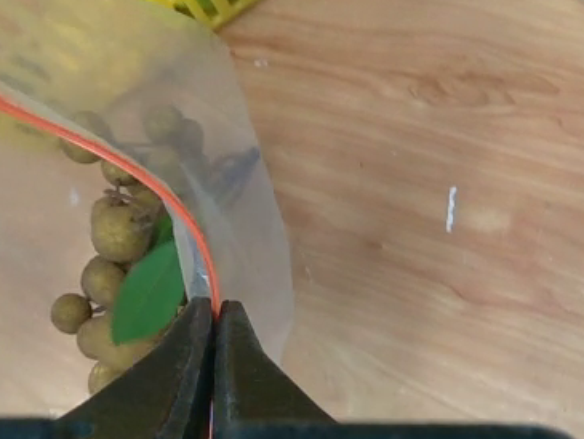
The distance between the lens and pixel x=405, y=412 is 13.7 in.
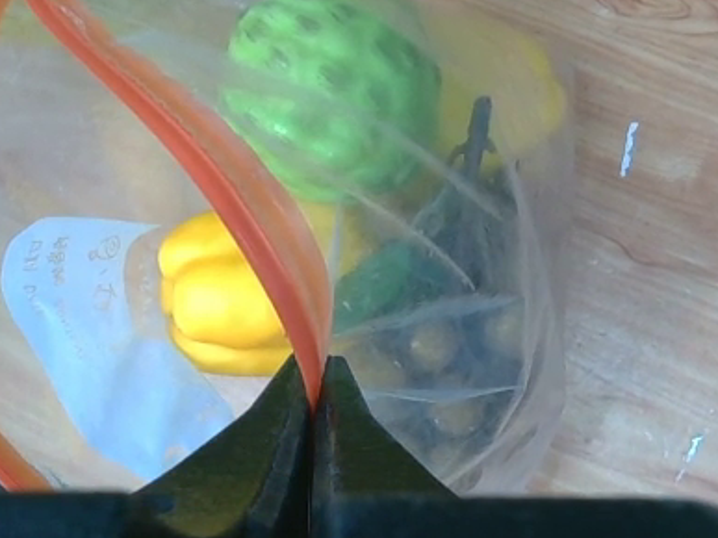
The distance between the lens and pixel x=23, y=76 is 16.7 in.
